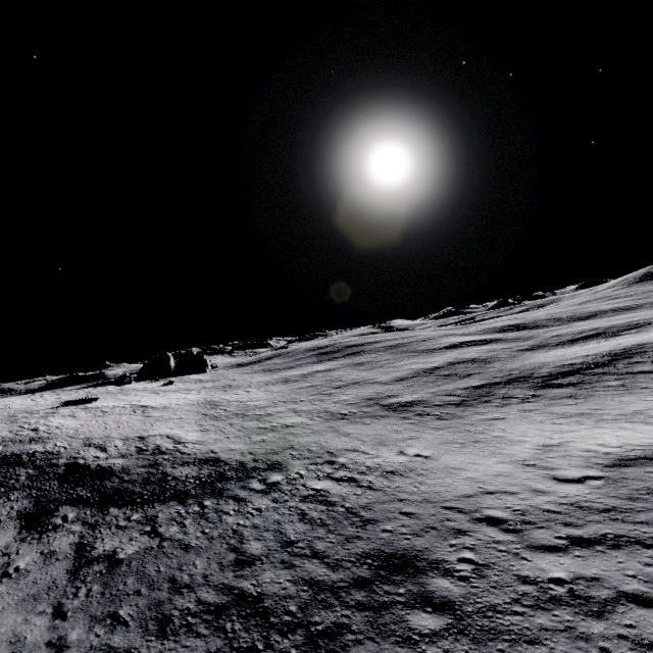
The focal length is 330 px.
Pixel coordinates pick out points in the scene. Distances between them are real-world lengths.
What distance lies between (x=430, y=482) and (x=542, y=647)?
9.10 m

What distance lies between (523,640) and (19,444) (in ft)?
129

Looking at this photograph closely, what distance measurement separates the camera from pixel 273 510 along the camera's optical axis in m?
17.3

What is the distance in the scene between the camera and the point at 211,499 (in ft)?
64.7

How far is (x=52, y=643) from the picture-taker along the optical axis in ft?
38.2

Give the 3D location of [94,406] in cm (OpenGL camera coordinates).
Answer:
(-3264, -1126, -4591)

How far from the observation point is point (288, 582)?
1228cm

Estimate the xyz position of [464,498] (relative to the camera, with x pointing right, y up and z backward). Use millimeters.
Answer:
(6395, -7952, -15102)

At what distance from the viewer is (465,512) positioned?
46.1 ft

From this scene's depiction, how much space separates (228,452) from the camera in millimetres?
26688

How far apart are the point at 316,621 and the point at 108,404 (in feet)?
160

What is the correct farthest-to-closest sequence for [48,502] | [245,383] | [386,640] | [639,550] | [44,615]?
[245,383] > [48,502] > [44,615] > [639,550] > [386,640]

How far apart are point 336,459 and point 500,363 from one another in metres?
30.3

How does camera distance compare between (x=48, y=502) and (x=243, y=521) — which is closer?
(x=243, y=521)

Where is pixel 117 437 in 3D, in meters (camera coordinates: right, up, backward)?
(-20.31, -10.78, -31.78)

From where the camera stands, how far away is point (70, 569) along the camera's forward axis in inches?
604

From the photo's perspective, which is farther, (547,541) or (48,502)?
(48,502)

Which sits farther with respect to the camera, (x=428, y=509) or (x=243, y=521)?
(x=243, y=521)

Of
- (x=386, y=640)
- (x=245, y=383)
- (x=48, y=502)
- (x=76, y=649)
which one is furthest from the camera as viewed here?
(x=245, y=383)

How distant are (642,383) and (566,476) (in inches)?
641

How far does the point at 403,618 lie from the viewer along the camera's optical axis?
32.1ft

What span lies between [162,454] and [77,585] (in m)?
13.6

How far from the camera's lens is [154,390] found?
210 ft
